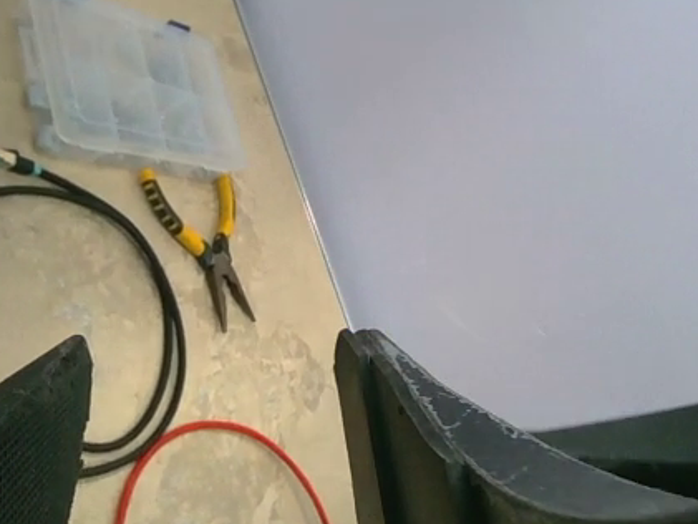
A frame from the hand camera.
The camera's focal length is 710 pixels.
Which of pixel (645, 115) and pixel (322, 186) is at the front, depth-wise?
pixel (645, 115)
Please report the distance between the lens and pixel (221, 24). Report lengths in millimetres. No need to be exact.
778
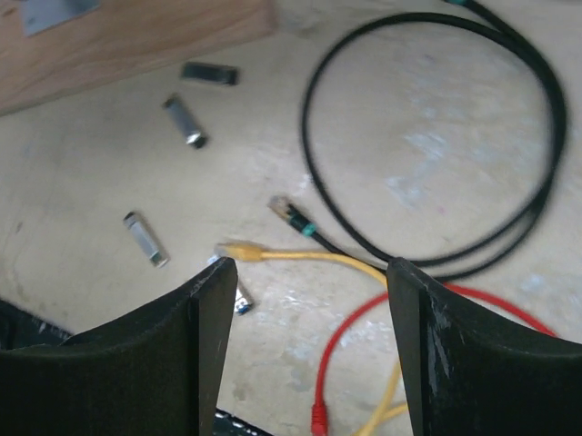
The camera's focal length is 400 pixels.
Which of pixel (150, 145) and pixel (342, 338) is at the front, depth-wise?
pixel (342, 338)
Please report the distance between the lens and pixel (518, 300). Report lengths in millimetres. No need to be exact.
275
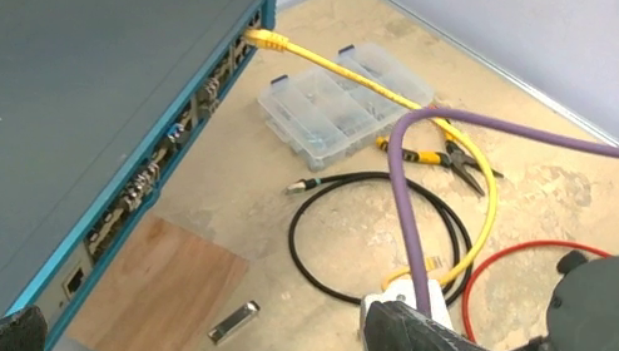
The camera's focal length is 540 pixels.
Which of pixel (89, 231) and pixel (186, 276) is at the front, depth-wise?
pixel (89, 231)
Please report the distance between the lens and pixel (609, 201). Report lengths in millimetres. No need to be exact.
711
